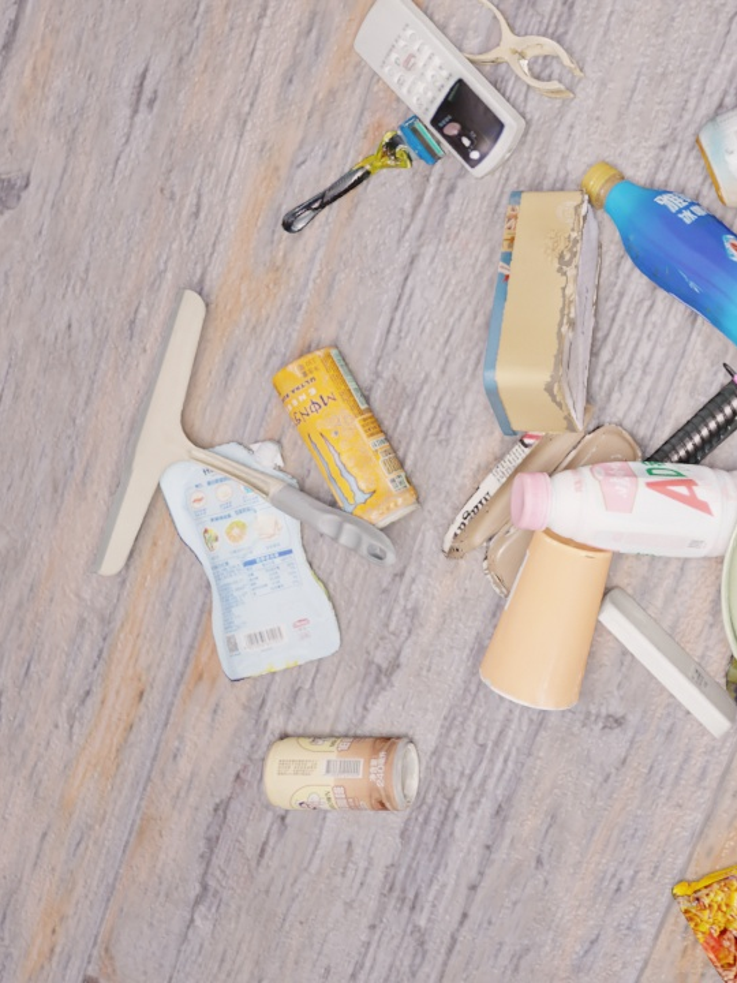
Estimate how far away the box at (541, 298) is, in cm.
89.2
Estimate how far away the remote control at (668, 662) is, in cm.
95.7
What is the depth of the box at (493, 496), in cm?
94.6
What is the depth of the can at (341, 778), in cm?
101.9
